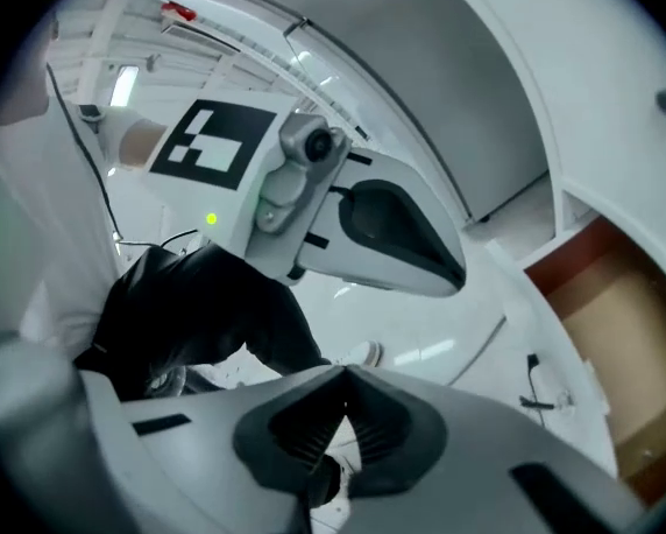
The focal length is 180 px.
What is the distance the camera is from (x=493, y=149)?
270 millimetres

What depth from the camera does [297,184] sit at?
0.343ft

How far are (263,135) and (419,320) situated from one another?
45.4 cm

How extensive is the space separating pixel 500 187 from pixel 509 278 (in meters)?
0.241

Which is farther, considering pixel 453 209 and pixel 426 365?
pixel 453 209

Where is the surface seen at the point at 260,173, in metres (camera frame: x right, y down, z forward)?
(-0.043, -0.055, 0.094)

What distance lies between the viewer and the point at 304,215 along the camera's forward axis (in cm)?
11.3

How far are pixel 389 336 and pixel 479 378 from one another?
24.8cm

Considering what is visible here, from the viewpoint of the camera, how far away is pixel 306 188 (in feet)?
0.350

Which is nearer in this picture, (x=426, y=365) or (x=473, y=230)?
(x=426, y=365)

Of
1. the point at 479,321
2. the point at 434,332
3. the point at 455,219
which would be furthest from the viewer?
the point at 455,219

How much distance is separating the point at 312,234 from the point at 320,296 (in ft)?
2.609

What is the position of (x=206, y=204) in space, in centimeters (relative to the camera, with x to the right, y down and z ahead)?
(-6.8, -3.4, 8.2)

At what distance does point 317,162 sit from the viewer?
0.107m

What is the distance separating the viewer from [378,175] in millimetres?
116

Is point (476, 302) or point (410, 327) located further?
point (410, 327)

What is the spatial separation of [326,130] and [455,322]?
40.7 cm

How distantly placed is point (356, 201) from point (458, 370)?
0.359 meters

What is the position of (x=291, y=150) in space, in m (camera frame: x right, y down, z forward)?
(-0.026, -0.072, 0.098)

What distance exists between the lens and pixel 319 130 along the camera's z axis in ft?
0.321

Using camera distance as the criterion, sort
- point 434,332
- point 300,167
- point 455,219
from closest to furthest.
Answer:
point 300,167, point 434,332, point 455,219

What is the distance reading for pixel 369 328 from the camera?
51.7 cm

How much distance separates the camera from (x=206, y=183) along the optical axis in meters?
0.081
